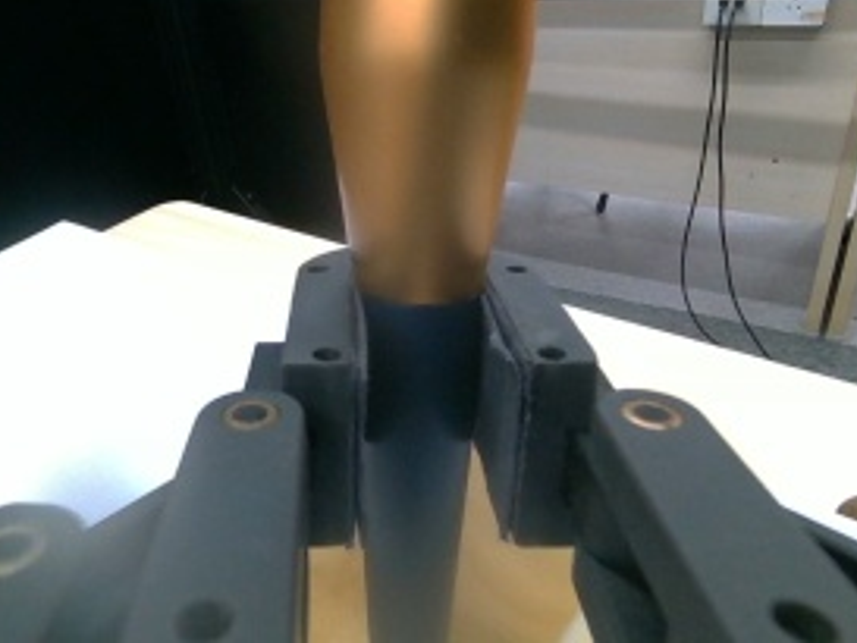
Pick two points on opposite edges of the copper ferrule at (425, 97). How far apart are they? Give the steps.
True size ≈ 2.4 cm
Edges: (327, 94), (522, 101)
Apparent size = √((522 − 327)² + (101 − 94)²) = 195 px
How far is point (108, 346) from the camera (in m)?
0.377
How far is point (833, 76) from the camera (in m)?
1.076
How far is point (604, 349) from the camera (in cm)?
34.6
